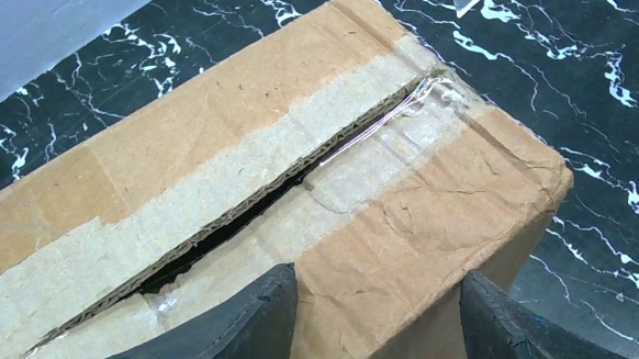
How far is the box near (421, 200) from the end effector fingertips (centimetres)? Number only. 3.0
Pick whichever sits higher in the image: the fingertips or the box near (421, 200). the box near (421, 200)
